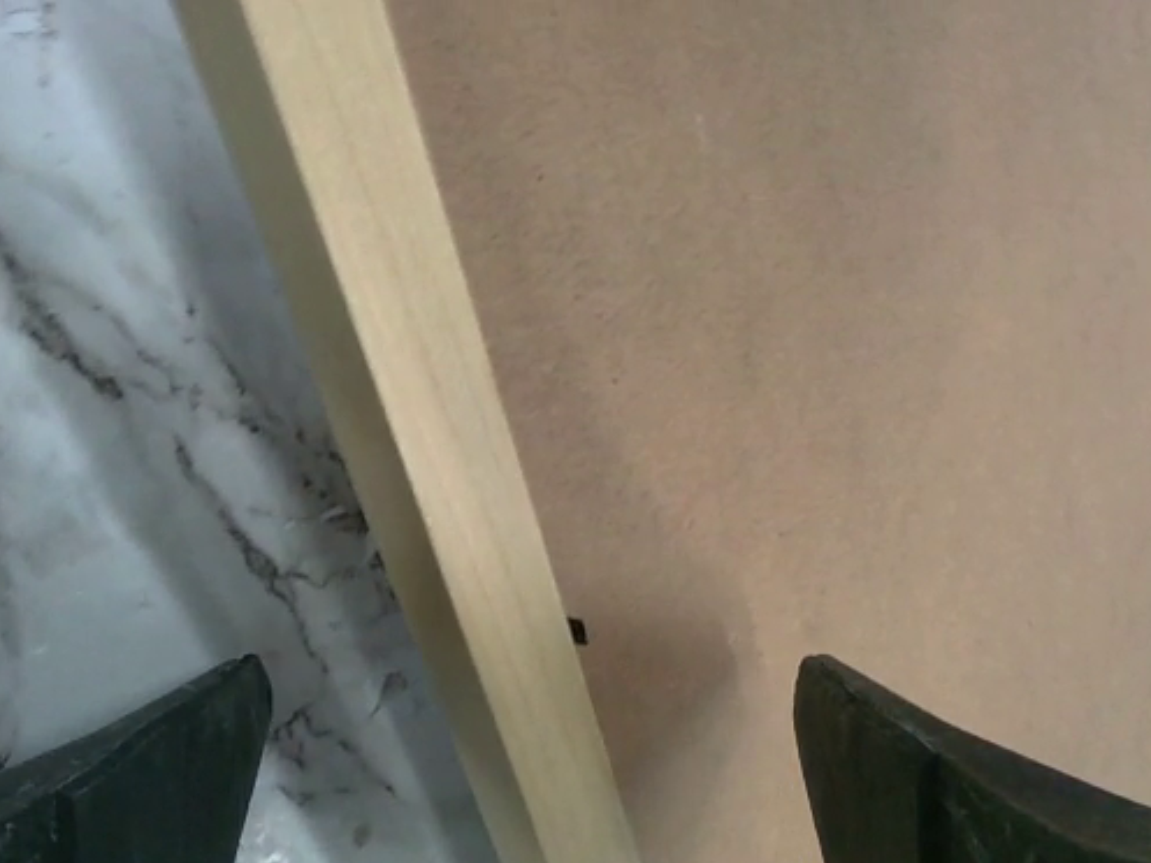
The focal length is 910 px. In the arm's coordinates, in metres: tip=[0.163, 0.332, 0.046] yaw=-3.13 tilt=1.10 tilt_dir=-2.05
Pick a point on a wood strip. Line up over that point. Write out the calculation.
Wood strip: at (302, 77)
Going straight down, the gripper lands at: (405, 669)
Error right in the picture ≈ -0.056 m
Error up in the picture ≈ 0.065 m
Picture right, in the arm's axes = (cos(yaw), sin(yaw)) = (cos(-3.13), sin(-3.13)) = (-1.000, -0.012)
Picture up, in the arm's axes = (-sin(yaw), cos(yaw)) = (0.012, -1.000)
Move = error right · picture right + error up · picture up = -0.056 · (-1.000, -0.012) + 0.065 · (0.012, -1.000) = (0.057, -0.064) m
New position = tip + move = (0.163, 0.332) + (0.057, -0.064) = (0.220, 0.268) m
Distance to move = √(0.057² + (-0.064)²) = 0.086 m
Already lined up (within 0.02 m)? 0.086 ≥ 0.02, so no
